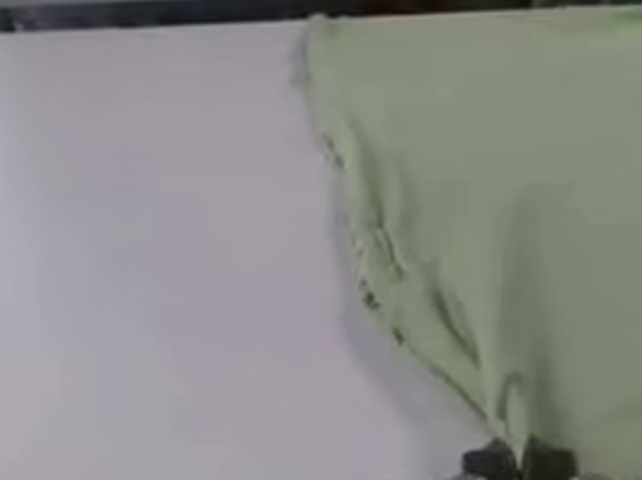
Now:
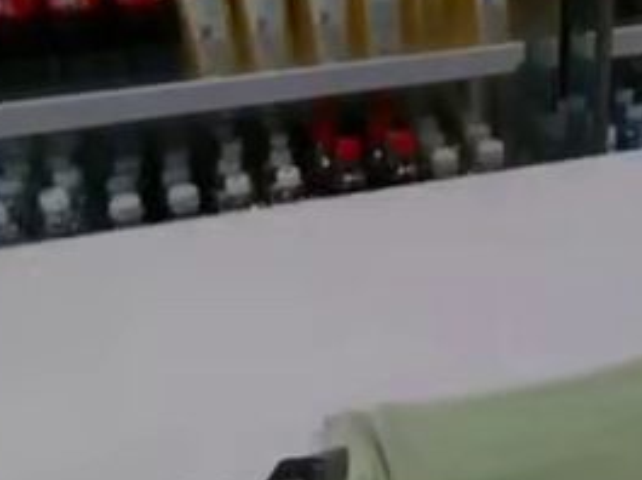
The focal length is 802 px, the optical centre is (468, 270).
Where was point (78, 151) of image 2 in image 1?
hidden
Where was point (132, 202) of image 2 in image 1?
hidden
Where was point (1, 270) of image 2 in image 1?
[37, 45]
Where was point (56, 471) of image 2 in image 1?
[37, 156]
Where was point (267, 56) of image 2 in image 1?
out of view
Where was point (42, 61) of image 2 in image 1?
out of view
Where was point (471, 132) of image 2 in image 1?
hidden
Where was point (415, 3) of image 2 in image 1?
out of view
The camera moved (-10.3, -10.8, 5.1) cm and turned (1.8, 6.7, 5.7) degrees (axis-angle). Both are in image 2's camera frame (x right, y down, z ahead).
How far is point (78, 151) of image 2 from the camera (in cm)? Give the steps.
In image 1: hidden, so can't triangulate
Depth ≈ 114.8 cm
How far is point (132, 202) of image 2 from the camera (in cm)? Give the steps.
In image 1: hidden, so can't triangulate
Depth ≈ 104.5 cm
